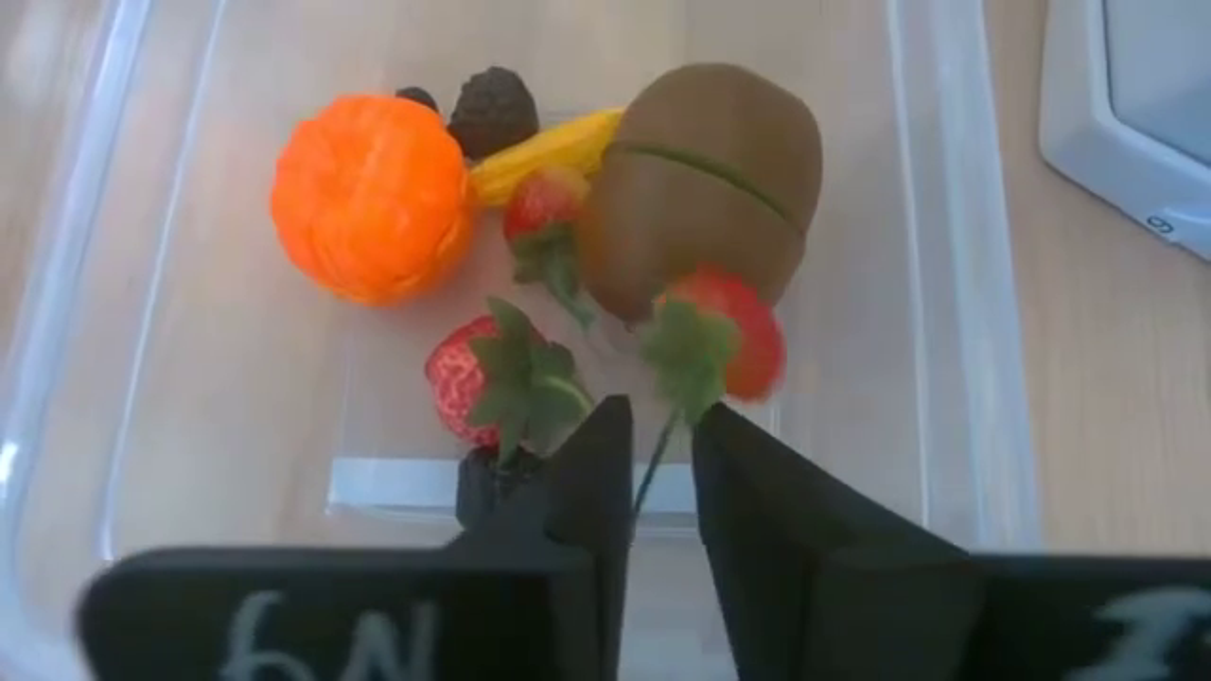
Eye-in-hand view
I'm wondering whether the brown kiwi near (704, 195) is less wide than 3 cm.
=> no
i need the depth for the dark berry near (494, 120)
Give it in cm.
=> 15.9
